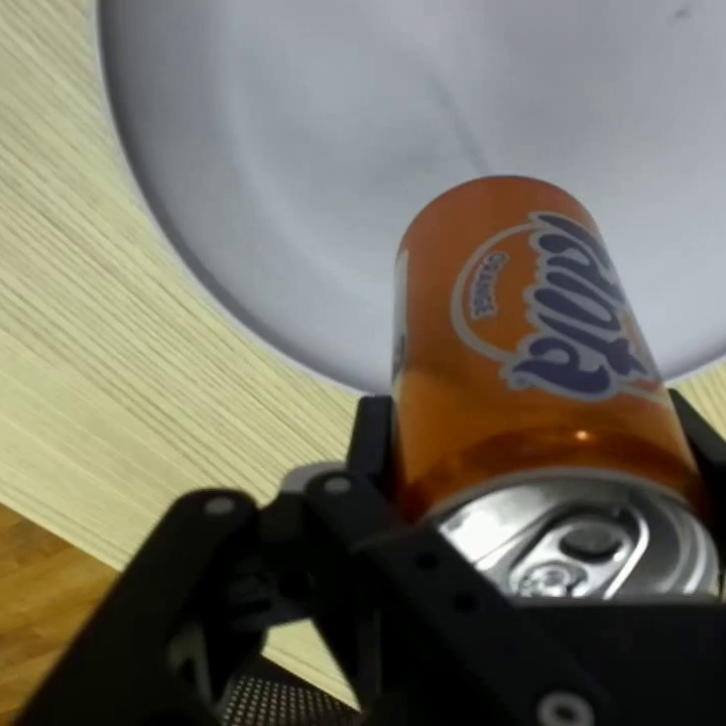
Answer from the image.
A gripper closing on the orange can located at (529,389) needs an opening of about 0.052 metres.
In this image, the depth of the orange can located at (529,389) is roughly 0.130 metres.
